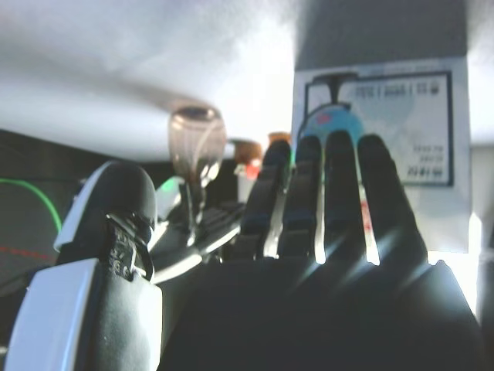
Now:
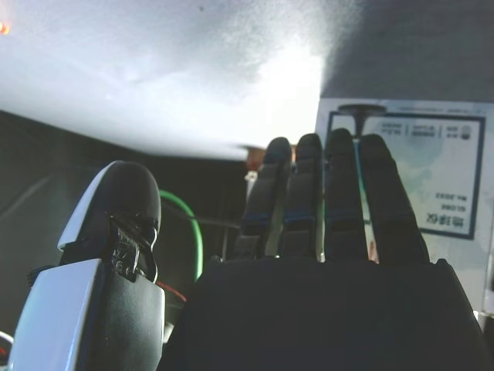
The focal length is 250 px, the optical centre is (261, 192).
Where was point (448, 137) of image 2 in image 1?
[419, 93]
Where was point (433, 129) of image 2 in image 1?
[404, 87]
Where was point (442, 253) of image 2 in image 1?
[426, 204]
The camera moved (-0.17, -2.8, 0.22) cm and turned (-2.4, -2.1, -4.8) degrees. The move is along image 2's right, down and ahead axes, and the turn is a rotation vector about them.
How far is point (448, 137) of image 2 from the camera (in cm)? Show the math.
Same point in image 1: (419, 93)
Lens distortion: small
With the camera's turn undone = (419, 93) rotated by (2.4, 2.1, 4.8) degrees = (444, 93)
Shift in y = 93 - 137 = -44 px
Pixels from centre = 93 - 192 = -99 px
Depth = (focal length * move down - pixels from centre * move ahead) / shift = (250 * (-2.8) - (-99) * 0.22) / (-44) = (-700 - (-21.78)) / (-44) = -678.22 / (-44) = 15.4 cm
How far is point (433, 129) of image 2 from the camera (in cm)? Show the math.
Same point in image 1: (404, 87)
Lens distortion: small
With the camera's turn undone = (404, 87) rotated by (2.4, 2.1, 4.8) degrees = (428, 85)
Shift in y = 85 - 129 = -44 px
Pixels from centre = 85 - 192 = -107 px
Depth = (focal length * move down - pixels from centre * move ahead) / shift = (250 * (-2.8) - (-107) * 0.22) / (-44) = (-700 - (-23.54)) / (-44) = -676.46 / (-44) = 15.4 cm
